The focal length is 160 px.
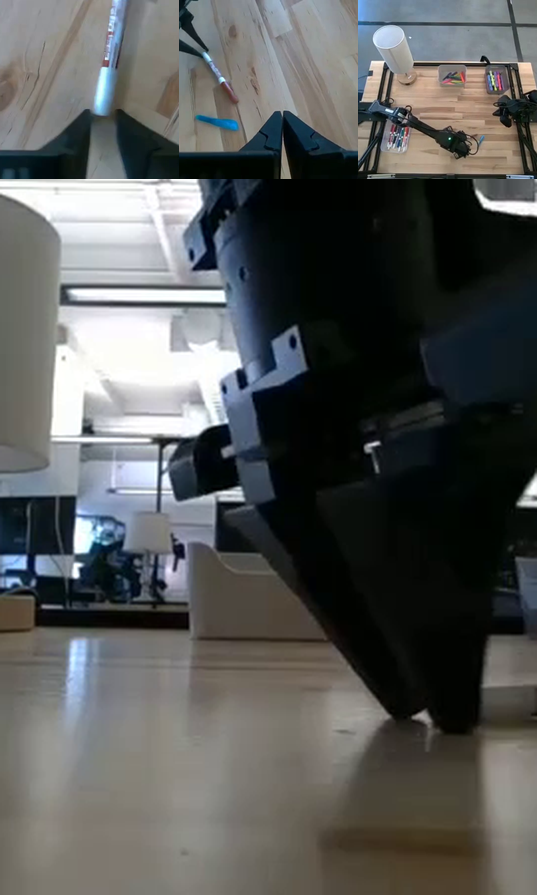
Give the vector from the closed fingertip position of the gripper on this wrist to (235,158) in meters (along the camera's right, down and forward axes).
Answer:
(-0.017, -0.004, -0.074)

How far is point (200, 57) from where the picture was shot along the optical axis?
0.332 metres

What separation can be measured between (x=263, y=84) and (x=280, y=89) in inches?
1.18

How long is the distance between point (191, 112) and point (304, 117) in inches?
8.20

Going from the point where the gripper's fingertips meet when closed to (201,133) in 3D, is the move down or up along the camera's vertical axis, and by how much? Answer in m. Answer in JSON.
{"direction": "down", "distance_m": 0.059}

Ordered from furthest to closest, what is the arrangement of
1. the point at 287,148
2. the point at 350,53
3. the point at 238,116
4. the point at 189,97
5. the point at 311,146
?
the point at 189,97
the point at 238,116
the point at 350,53
the point at 287,148
the point at 311,146

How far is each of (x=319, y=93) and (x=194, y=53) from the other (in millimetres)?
252

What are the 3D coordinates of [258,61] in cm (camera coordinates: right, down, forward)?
(-1.8, -4.9, 28.5)

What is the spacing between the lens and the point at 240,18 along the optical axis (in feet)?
1.078

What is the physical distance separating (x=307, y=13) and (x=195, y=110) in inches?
10.52

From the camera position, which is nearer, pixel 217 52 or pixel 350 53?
pixel 350 53

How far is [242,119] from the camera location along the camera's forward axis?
264mm

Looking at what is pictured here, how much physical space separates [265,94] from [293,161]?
189 mm

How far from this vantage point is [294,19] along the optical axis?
28.6 centimetres

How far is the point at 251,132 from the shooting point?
0.829ft

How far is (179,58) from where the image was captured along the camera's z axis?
0.352 metres

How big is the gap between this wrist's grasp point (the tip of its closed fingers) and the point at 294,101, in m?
0.139

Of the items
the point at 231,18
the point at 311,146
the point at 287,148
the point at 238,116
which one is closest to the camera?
the point at 311,146

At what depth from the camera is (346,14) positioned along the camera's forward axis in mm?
258

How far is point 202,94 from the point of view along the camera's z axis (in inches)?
11.95

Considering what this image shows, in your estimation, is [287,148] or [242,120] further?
[242,120]

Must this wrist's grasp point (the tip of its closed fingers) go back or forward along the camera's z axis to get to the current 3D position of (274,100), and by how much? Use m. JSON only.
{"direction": "forward", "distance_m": 0.147}

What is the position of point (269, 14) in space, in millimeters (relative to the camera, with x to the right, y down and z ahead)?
(2, -144, 307)

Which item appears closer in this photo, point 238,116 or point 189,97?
point 238,116

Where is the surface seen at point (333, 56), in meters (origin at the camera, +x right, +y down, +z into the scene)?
(0.098, -0.050, 0.246)

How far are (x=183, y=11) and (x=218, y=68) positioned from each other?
117 mm

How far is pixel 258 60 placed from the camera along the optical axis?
28.6 centimetres
